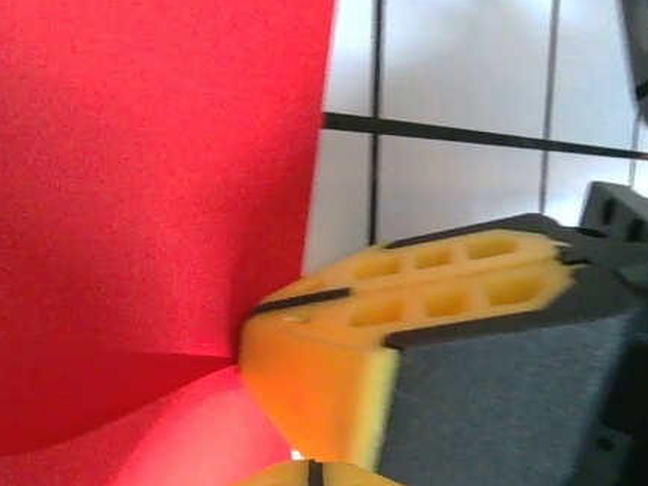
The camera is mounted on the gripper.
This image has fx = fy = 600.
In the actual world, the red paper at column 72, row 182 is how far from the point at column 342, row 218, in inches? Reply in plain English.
The actual distance between the red paper at column 72, row 182 and the point at column 342, row 218 is close to 3 inches.
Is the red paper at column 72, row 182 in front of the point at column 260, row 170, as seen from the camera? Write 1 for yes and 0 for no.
1
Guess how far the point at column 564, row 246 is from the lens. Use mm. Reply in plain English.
From where the picture was taken, the point at column 564, row 246 is about 118 millimeters away.
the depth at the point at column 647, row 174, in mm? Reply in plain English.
Looking through the camera, the point at column 647, row 174 is about 315 millimeters away.
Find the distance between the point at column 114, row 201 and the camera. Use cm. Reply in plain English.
From the viewpoint of this photo, the point at column 114, row 201 is 10 centimeters away.
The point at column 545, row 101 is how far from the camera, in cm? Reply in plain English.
Seen from the camera, the point at column 545, row 101 lies at a depth of 22 centimeters.
